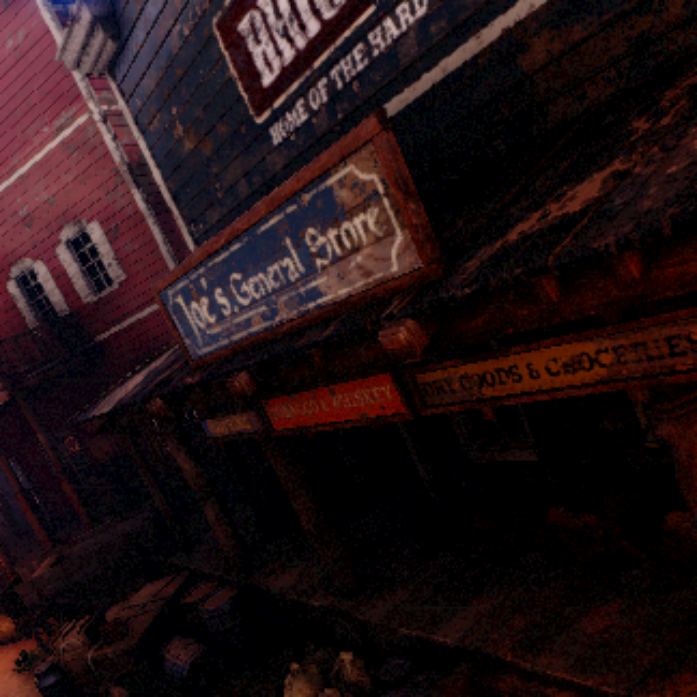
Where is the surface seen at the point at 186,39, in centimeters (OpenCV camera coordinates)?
(-184, -328, 810)

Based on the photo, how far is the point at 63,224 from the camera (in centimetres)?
1578

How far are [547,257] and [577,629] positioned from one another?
3.18m

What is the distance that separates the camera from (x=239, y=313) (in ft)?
18.6

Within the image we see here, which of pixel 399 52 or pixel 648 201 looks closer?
pixel 648 201

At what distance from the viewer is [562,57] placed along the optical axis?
5258 mm

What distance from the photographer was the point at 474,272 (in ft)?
11.9

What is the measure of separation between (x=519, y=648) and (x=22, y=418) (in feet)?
54.4

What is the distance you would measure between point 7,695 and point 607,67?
12149 millimetres

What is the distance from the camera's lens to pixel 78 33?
29.8ft

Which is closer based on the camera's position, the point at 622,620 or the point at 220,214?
the point at 622,620

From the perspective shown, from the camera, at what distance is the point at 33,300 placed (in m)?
16.9

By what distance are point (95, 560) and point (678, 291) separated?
10.6 m

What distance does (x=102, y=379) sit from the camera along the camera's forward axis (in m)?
16.7

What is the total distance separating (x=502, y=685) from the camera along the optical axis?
16.1 ft

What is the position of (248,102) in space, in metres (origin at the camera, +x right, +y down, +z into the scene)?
(-1.12, -2.50, 7.77)

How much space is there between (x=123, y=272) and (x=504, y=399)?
1315 centimetres

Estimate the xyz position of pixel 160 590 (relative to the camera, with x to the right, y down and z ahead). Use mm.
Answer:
(-2932, 3755, 9942)

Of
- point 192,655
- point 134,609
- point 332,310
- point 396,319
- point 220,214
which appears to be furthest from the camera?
point 134,609

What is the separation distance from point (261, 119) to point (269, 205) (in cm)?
332

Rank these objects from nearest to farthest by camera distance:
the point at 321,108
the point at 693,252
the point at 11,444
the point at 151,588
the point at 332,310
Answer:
the point at 693,252
the point at 332,310
the point at 321,108
the point at 151,588
the point at 11,444

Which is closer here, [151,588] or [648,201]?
[648,201]

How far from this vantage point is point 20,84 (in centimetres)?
1517
